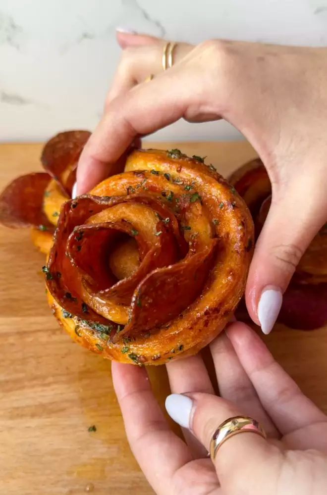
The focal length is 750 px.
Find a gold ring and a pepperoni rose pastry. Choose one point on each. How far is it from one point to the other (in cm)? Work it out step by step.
Gold ring: at (233, 430), depth ≈ 26.4 cm
Pepperoni rose pastry: at (150, 259), depth ≈ 26.8 cm
Gap in the image plane ≈ 6.7 cm
Depth gap = 26.8 - 26.4 = 0.4 cm
Distance = sqrt(gap in the image plane^2 + depth gap^2) = sqrt(6.7^2 + 0.4^2) = 6.7 cm
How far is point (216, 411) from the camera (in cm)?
27.6
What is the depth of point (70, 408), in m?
0.325
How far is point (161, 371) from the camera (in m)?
0.336
